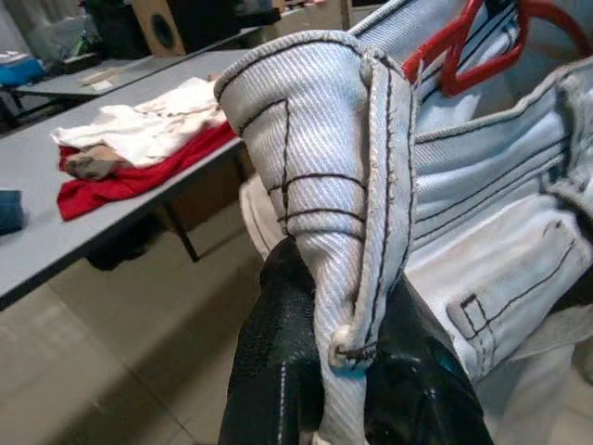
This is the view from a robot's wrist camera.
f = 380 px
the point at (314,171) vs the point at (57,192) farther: The point at (57,192)
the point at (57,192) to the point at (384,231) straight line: 647 mm
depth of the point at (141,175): 517 mm
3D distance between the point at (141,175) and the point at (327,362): 520 mm
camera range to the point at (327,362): 58 mm
